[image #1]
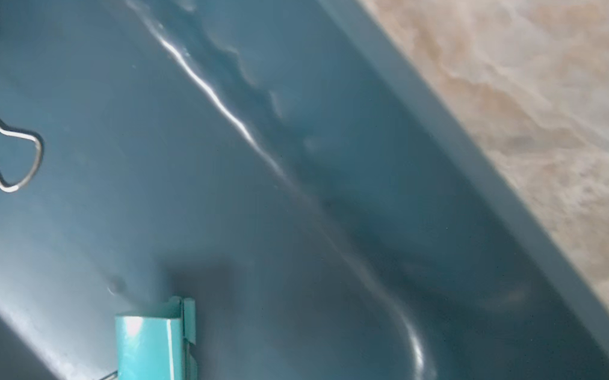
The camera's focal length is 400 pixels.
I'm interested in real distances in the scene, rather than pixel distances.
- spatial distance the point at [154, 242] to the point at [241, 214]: 31 mm
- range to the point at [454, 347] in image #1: 156 mm
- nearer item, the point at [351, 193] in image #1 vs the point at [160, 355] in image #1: The point at [160, 355] in image #1
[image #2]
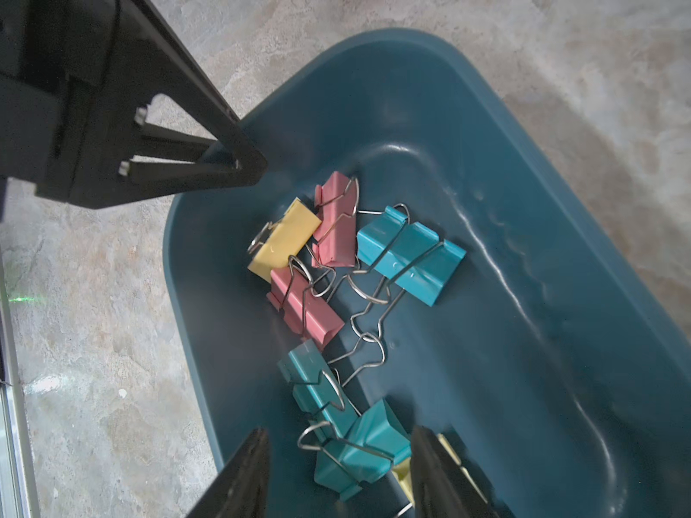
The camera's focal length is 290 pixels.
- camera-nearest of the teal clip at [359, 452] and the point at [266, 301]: The teal clip at [359, 452]
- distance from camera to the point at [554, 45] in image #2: 173 mm
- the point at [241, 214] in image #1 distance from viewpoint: 138 mm
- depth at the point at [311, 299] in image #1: 147 mm
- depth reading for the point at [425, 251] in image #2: 155 mm
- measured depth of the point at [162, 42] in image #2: 101 mm
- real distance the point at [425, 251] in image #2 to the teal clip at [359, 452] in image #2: 105 mm
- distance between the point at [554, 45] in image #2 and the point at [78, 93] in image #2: 227 mm
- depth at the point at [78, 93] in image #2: 91 mm
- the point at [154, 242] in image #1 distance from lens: 129 mm
